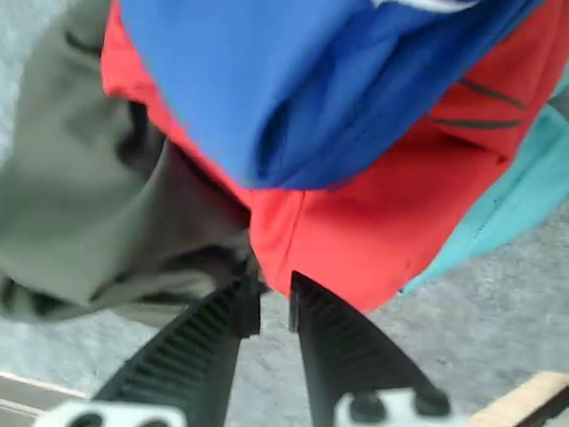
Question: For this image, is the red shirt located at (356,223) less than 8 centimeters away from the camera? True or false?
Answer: false

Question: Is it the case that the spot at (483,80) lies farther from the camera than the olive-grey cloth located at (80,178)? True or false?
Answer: false

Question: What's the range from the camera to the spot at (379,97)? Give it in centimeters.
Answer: 13.8 centimeters

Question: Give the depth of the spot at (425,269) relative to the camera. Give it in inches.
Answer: 6.9 inches

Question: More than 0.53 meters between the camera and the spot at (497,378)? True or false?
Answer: false

